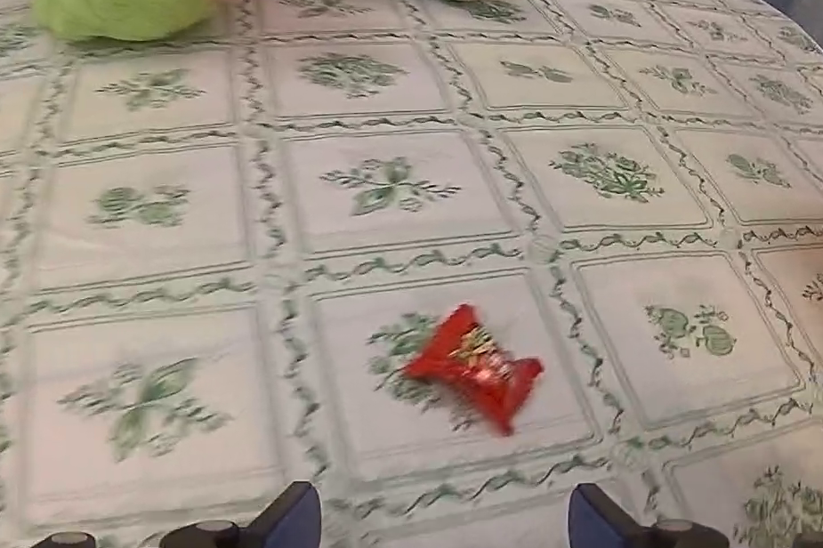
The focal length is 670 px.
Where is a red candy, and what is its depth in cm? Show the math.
Location: (462, 355)
Opposite edges: (431, 337), (530, 394)
Size in pixels = sqrt((530 - 431)**2 + (394 - 337)**2) = 114 px
True size ~ 3.8 cm
Distance = focal length * true size / size in pixels = 670 * 3.8 / 114 = 22.3 cm
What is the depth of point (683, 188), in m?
0.303
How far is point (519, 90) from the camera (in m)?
0.328
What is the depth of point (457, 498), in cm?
19.3
